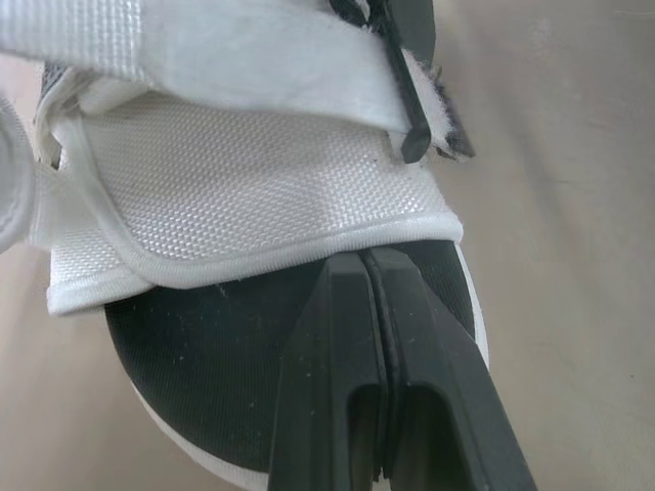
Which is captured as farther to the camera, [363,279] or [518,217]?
[518,217]

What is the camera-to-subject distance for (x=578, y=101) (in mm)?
145

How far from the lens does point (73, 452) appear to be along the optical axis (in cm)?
11.2

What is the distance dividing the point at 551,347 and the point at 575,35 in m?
0.140

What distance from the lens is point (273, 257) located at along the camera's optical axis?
0.089m

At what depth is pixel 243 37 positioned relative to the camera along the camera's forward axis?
6.6 cm

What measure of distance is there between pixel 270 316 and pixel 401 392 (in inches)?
1.69

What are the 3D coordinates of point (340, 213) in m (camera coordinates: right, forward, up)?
(0.002, 0.088, 0.007)

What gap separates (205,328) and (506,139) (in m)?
0.119

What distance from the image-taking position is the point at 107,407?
0.118 metres

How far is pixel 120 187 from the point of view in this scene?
9.9 centimetres

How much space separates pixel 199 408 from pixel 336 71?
0.264 feet

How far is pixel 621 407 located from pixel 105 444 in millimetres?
134

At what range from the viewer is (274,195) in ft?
0.295

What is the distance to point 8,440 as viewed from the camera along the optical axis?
120mm

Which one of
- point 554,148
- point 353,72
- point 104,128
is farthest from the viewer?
point 554,148

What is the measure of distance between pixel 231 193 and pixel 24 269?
0.133 metres

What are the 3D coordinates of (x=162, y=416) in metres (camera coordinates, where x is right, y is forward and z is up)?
(-0.040, 0.095, -0.041)

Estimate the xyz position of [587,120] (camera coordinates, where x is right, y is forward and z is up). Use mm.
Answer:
(91, 139, 44)

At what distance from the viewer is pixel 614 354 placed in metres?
0.099

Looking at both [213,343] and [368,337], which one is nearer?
[368,337]

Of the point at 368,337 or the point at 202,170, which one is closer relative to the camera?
the point at 368,337

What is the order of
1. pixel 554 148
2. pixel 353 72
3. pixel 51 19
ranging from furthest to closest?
pixel 554 148
pixel 353 72
pixel 51 19
